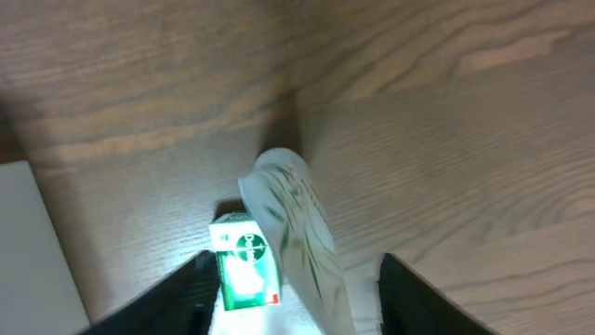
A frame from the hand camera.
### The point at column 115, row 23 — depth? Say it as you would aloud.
Twenty-six centimetres

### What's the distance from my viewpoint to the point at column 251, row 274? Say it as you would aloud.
Twenty-seven centimetres

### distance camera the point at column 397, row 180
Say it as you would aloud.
Thirty centimetres

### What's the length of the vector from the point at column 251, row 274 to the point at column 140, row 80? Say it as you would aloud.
Twenty centimetres

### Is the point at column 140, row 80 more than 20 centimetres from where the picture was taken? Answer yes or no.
Yes

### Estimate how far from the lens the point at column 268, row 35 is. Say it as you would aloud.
Twenty-seven centimetres

